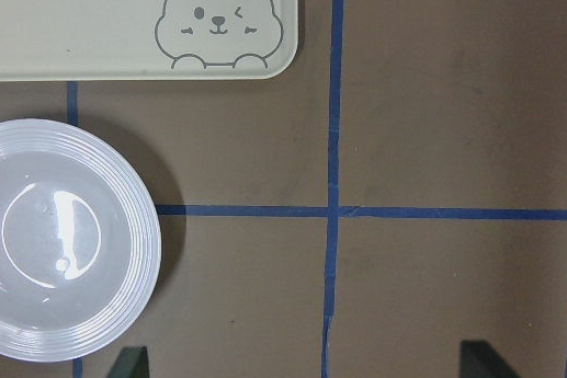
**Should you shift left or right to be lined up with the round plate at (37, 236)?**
left

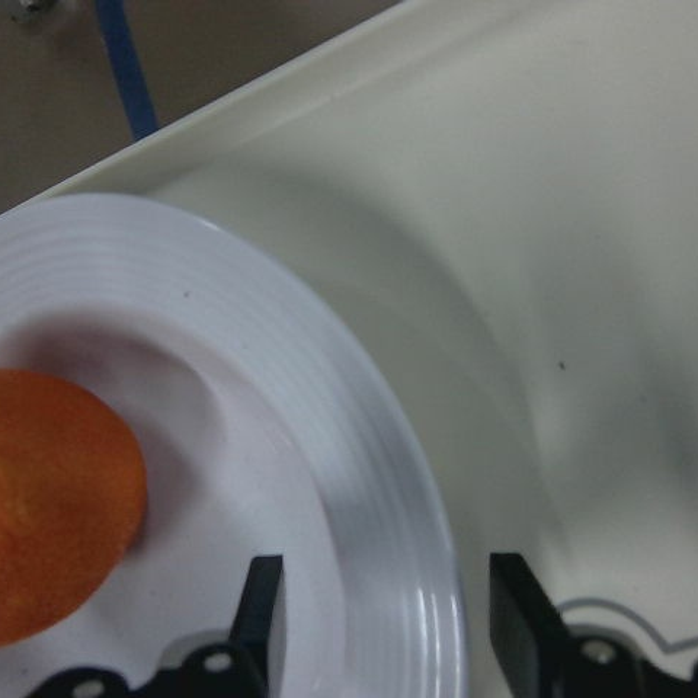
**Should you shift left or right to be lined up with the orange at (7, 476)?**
left

